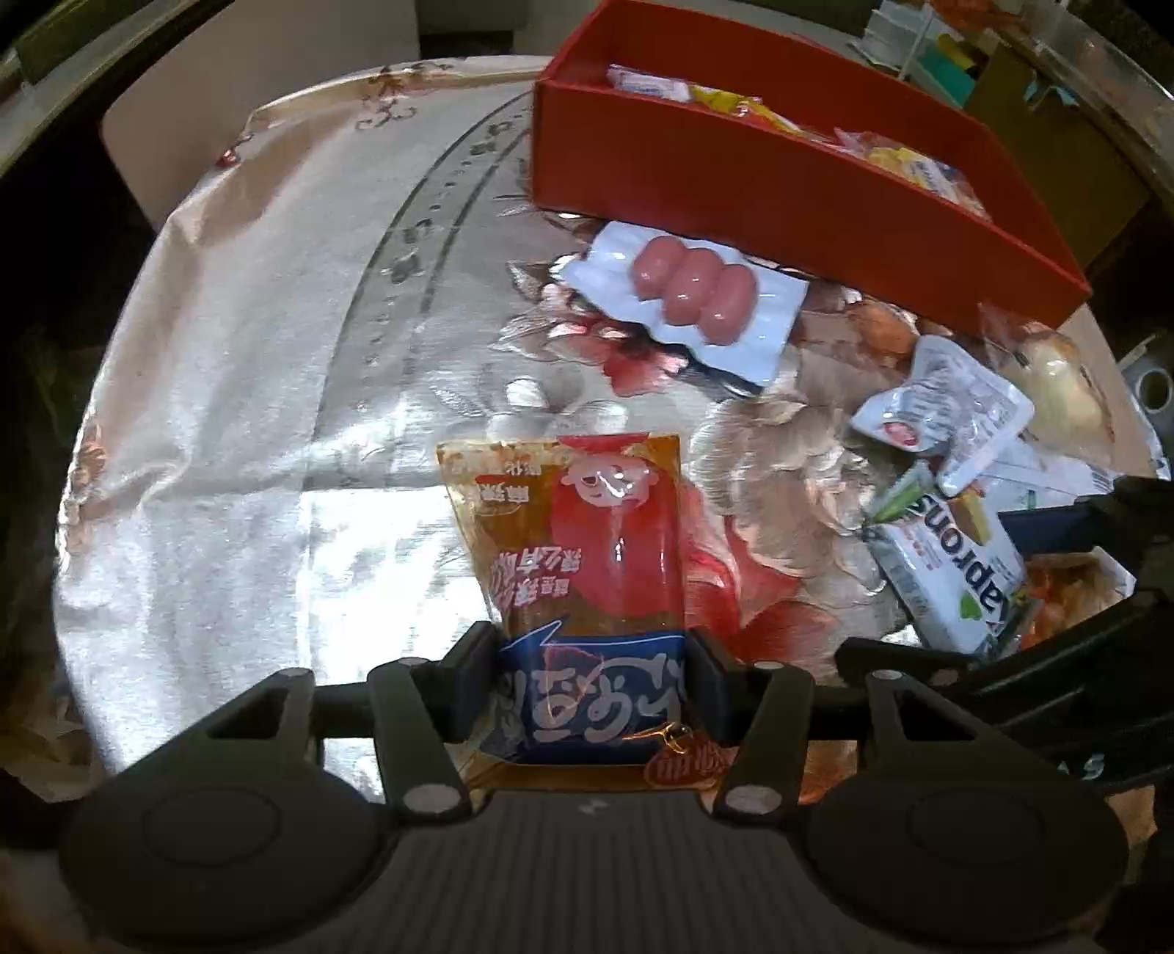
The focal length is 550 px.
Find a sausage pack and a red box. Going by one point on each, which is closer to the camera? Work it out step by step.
Sausage pack: pixel (569, 525), depth: about 14.5 cm
Red box: pixel (695, 170), depth: about 18.8 cm
Depths: 14.5 < 18.8
Answer: sausage pack
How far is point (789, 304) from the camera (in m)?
0.20
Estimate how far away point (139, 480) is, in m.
0.16
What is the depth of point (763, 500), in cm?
18.2
